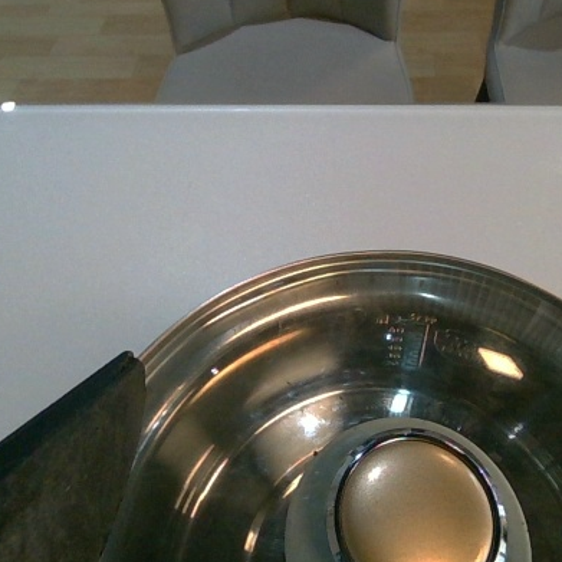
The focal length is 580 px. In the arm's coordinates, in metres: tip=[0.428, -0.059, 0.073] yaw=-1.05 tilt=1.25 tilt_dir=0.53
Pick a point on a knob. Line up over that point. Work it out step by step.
Knob: at (420, 515)
Where the gripper would land: (360, 495)
Offset right in the picture ≈ 0.015 m
Offset up in the picture ≈ -0.005 m
Picture right, in the arm's axes = (cos(yaw), sin(yaw)) = (cos(-1.05), sin(-1.05)) = (0.498, -0.867)
Picture up, in the arm's axes = (-sin(yaw), cos(yaw)) = (0.867, 0.498)
Move = offset right · picture right + offset up · picture up = 0.015 · (0.498, -0.867) + (-0.005) · (0.867, 0.498) = (0.003, -0.015) m
Target = tip + move = (0.428, -0.059) + (0.003, -0.015) = (0.431, -0.074) m
Length of the move = √(0.003² + (-0.015)²) = 0.015 m
Already lined up (within 0.02 m)? 0.015 < 0.02, so yes
